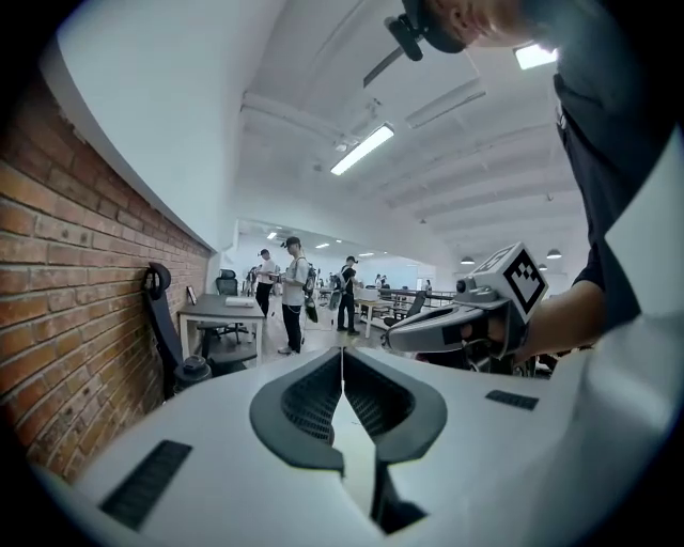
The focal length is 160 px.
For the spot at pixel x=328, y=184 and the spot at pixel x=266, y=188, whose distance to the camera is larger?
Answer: The spot at pixel x=328, y=184.
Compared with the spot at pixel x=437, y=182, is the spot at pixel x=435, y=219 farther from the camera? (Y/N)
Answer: Y.
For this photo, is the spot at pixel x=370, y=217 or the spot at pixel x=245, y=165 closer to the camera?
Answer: The spot at pixel x=245, y=165.
